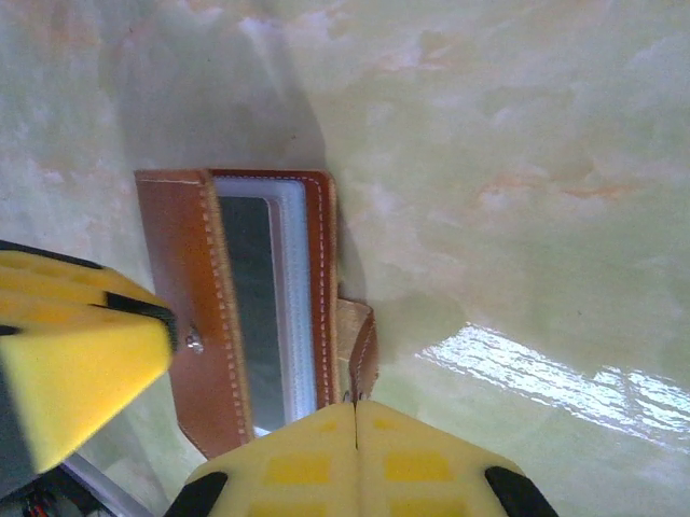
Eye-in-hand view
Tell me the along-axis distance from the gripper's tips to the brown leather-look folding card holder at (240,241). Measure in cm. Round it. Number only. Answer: 5
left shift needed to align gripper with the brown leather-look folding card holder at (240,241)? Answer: yes
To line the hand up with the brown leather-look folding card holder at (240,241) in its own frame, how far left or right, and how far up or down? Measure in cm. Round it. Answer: 4 left, then 2 up
